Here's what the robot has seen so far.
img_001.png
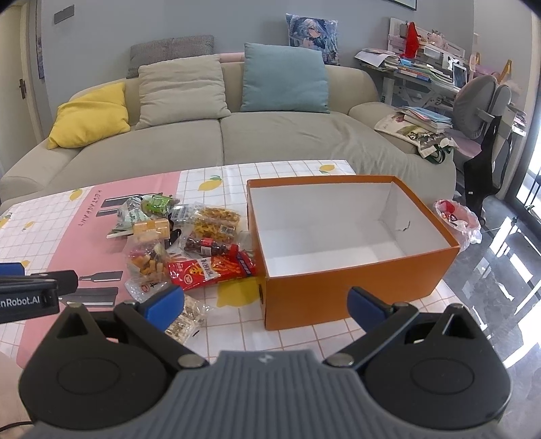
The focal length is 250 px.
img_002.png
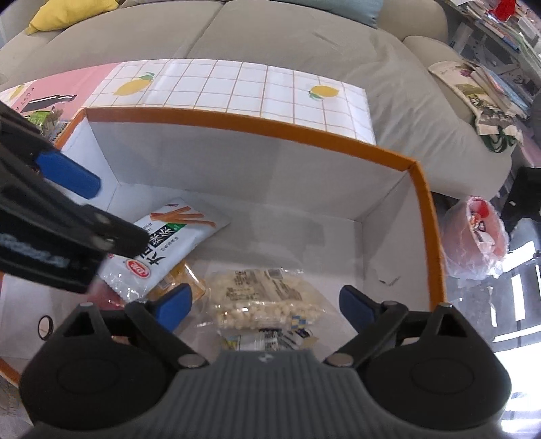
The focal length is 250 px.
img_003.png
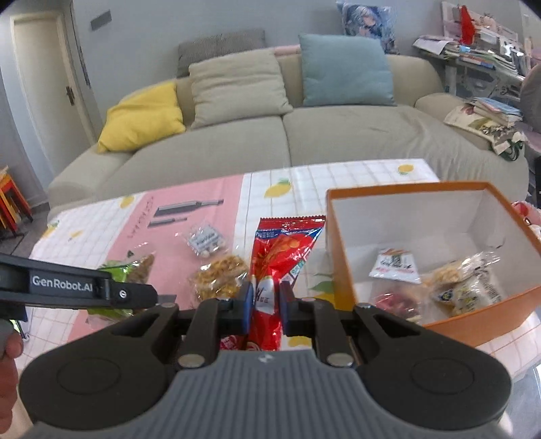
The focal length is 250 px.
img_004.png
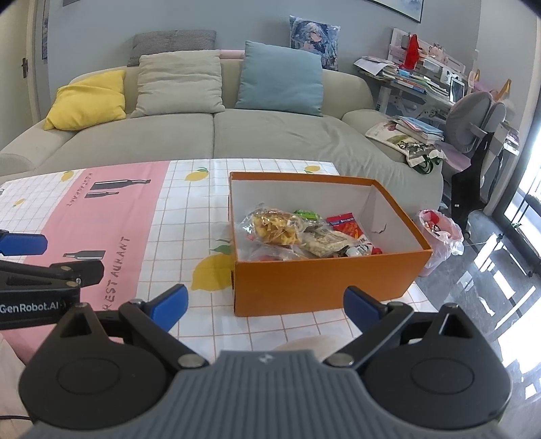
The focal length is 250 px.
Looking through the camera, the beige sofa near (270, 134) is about 895 mm away.
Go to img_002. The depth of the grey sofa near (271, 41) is 458 mm.
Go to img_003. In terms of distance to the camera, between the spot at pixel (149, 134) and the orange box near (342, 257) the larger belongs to the spot at pixel (149, 134).
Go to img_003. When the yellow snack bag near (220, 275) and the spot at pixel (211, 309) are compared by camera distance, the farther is the yellow snack bag near (220, 275).
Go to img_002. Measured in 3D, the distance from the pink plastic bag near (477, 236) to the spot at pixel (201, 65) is 819 mm.
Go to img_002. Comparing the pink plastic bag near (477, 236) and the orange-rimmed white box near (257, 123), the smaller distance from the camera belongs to the orange-rimmed white box.
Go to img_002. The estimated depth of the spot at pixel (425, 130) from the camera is 509 mm.
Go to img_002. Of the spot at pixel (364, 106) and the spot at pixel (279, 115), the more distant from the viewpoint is the spot at pixel (364, 106).
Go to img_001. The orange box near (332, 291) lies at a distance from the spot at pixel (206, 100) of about 1070 mm.
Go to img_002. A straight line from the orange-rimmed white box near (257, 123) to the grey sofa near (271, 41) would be 448 mm long.
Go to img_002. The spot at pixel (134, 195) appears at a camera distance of 255 mm.
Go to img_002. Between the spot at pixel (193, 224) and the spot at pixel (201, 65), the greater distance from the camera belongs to the spot at pixel (201, 65).
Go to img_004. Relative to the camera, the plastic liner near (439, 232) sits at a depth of 903 mm.
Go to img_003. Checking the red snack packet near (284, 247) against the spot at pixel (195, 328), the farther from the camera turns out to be the red snack packet near (284, 247).
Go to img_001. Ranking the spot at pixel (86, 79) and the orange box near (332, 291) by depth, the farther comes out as the spot at pixel (86, 79).
